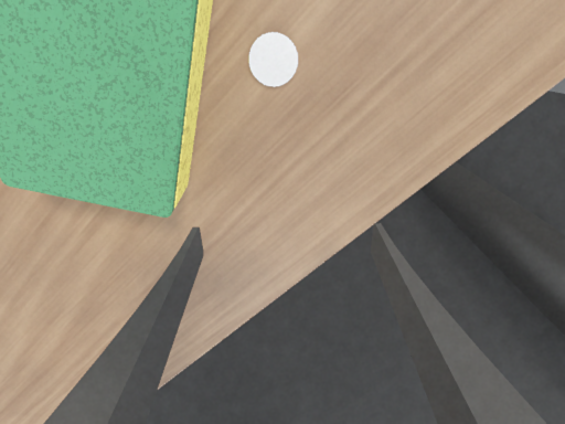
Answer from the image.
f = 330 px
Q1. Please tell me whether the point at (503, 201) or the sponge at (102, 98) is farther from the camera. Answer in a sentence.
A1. The point at (503, 201) lies farther out.

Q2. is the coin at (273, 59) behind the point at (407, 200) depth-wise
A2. nope

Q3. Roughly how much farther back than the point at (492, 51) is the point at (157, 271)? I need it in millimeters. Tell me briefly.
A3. by 55 millimetres

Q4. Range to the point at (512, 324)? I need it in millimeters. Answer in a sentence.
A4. It's roughly 443 millimetres from the lens.

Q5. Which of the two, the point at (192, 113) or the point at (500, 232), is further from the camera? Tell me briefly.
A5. Probably the point at (500, 232).

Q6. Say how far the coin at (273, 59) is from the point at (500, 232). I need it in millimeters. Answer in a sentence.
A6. That's roughly 459 millimetres.

